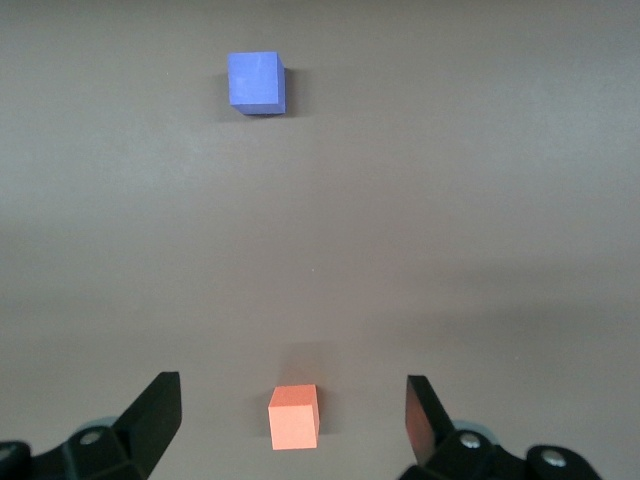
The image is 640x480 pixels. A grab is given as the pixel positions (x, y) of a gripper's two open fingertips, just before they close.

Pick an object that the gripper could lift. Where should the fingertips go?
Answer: [[267, 416], [324, 413]]

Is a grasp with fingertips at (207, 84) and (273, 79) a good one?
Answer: No

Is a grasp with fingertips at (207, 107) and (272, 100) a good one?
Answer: No

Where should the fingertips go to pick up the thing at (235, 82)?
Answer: [[227, 87], [290, 84]]

